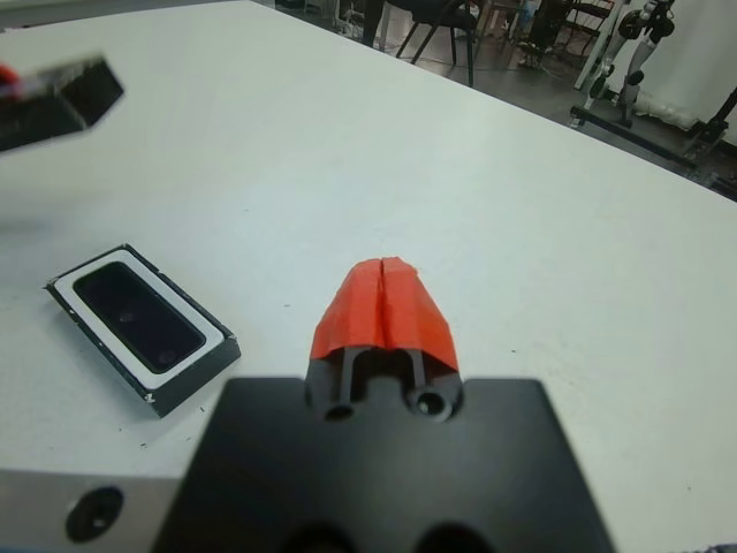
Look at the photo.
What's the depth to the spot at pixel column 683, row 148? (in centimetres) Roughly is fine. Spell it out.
one hundred ninety-seven centimetres
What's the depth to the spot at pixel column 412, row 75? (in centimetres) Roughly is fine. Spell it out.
fifty-four centimetres
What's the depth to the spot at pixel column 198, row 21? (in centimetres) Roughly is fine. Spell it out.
fifty-nine centimetres
